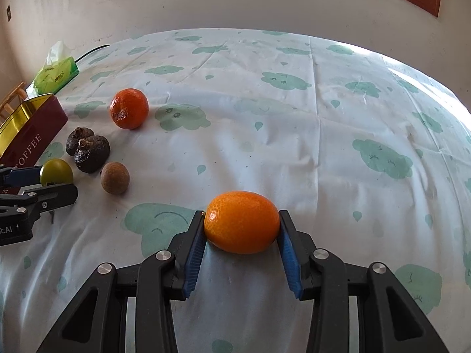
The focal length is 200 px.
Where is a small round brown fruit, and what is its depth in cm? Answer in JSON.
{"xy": [114, 174], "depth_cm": 13.1}
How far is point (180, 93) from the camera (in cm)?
22.3
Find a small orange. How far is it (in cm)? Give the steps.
Location: (241, 222)
Edge pixels: (204, 222), (279, 222)
Span in the image = 279 - 204 = 75 px
Physical span ~ 4.0 cm
Depth = focal length * physical span / span in the image = 200 * 4.0 / 75 = 10.7 cm
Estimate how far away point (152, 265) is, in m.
0.070
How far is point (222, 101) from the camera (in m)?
0.203
